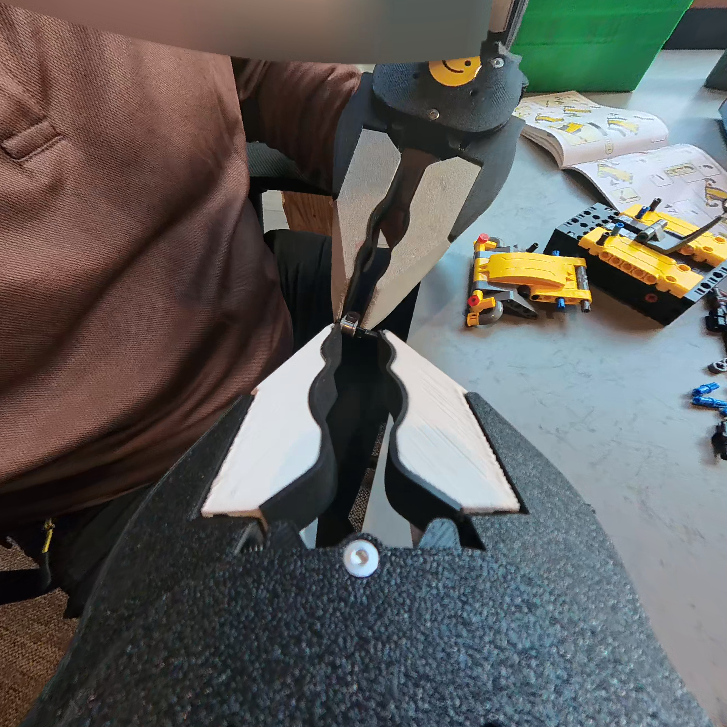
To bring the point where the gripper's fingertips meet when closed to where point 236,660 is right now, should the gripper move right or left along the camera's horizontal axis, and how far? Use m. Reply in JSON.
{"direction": "left", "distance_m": 0.017}

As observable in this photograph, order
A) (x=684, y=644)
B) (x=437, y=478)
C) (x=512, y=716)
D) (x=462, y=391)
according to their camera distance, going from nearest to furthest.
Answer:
(x=512, y=716)
(x=437, y=478)
(x=462, y=391)
(x=684, y=644)

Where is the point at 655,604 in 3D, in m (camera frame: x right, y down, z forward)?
(0.132, 0.109, 0.138)

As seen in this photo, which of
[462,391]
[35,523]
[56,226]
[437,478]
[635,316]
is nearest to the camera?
[437,478]

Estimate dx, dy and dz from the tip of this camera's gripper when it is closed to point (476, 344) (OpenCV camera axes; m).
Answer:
(0.082, 0.000, 0.067)

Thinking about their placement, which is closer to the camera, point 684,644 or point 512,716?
point 512,716

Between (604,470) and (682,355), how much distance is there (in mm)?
110

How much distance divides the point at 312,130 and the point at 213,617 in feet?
1.13

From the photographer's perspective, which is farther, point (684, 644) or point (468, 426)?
point (684, 644)

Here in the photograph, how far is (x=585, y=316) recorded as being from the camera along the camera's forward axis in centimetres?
22.8

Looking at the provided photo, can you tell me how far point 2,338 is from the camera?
15.2cm

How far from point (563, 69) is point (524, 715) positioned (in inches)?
25.20

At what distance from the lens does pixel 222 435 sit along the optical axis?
80 millimetres

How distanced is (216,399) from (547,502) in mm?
258

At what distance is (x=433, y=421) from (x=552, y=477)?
0.098 ft

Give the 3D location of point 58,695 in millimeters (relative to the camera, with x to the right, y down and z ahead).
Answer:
(-41, 44, 41)

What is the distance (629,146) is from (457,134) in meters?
0.33

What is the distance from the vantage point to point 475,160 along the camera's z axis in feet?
0.50

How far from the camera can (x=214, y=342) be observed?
253 millimetres

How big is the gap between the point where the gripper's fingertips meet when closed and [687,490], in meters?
0.19

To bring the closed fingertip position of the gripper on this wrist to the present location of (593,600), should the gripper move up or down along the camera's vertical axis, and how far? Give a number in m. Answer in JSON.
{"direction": "down", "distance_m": 0.053}

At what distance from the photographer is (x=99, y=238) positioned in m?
0.18

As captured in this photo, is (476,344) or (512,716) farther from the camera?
(476,344)

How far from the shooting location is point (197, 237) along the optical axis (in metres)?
0.23

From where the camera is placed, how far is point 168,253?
21.5 cm

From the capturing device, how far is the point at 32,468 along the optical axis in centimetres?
17.5

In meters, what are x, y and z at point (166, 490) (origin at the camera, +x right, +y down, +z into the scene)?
(-0.043, 0.028, 0.067)
